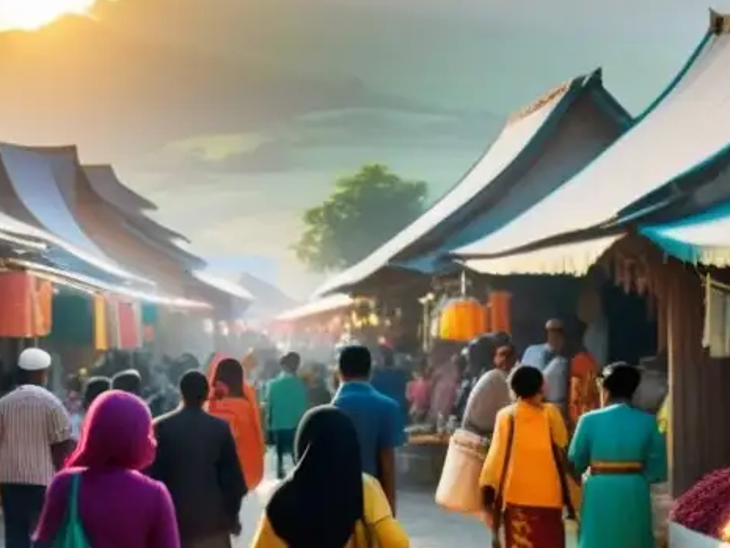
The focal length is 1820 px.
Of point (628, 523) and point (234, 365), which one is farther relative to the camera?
point (234, 365)

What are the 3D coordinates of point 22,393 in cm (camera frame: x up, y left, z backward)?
(-81, 233, -1226)

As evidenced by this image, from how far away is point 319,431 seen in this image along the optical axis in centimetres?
653

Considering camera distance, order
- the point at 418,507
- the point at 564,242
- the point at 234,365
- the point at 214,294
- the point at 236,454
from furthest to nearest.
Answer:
the point at 214,294 → the point at 418,507 → the point at 564,242 → the point at 234,365 → the point at 236,454

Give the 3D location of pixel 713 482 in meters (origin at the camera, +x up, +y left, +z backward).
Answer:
(-1.25, -2.07, -10.95)

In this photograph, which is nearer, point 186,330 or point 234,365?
point 234,365

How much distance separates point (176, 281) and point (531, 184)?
24290 millimetres

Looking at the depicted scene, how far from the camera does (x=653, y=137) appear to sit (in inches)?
717

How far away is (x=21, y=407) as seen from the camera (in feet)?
39.6

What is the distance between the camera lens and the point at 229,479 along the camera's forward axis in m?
9.75

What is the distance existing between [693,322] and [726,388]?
0.60m

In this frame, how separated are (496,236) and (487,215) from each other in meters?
6.08

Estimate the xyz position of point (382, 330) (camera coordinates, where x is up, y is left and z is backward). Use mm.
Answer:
(-1206, -363, -38741)

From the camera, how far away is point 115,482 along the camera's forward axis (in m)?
6.20

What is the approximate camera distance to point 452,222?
26325mm

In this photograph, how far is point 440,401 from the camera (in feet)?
80.4

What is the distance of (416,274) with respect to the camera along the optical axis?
85.9 feet

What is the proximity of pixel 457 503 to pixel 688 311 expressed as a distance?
119 inches

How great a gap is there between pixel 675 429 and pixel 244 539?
561 cm

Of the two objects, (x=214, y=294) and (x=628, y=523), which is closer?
(x=628, y=523)

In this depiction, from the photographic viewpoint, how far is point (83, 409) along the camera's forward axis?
65.1 ft

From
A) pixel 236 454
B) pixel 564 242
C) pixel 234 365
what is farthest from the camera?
pixel 564 242

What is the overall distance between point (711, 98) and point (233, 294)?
3920cm
